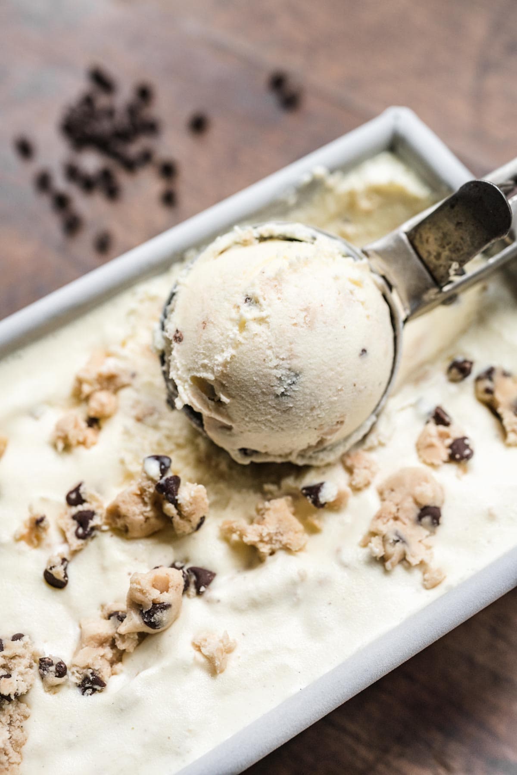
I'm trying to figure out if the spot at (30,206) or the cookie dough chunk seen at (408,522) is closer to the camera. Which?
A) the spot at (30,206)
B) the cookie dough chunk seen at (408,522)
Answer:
B
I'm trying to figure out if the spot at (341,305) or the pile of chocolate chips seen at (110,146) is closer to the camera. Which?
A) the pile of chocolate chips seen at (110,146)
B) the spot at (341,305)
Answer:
B
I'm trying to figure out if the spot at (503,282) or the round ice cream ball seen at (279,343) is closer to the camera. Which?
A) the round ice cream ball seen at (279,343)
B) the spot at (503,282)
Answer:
A
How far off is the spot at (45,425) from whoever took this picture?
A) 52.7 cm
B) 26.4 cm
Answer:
B
